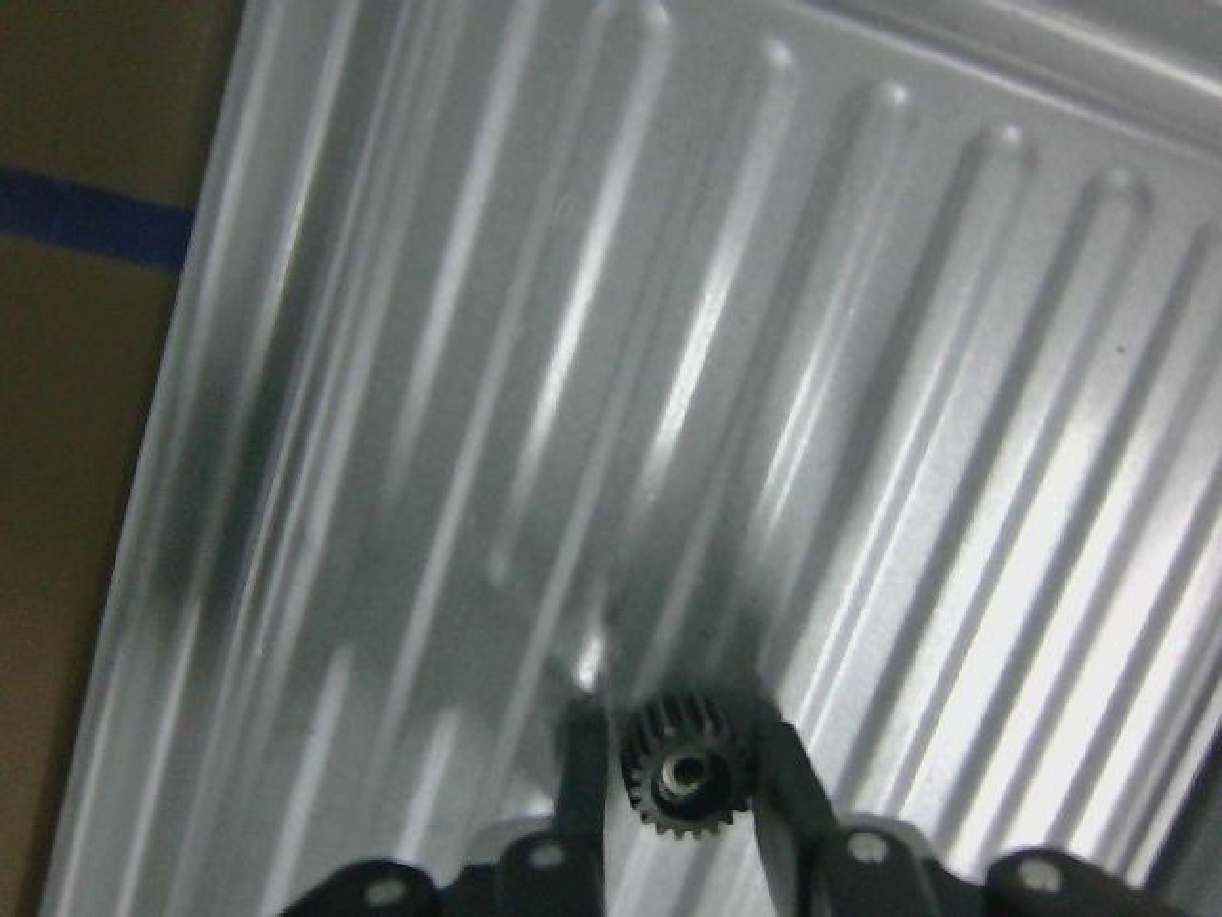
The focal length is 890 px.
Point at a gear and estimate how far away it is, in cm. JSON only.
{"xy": [684, 763], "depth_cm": 14.8}
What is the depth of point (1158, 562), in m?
0.15
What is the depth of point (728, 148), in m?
0.14
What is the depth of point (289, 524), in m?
0.14
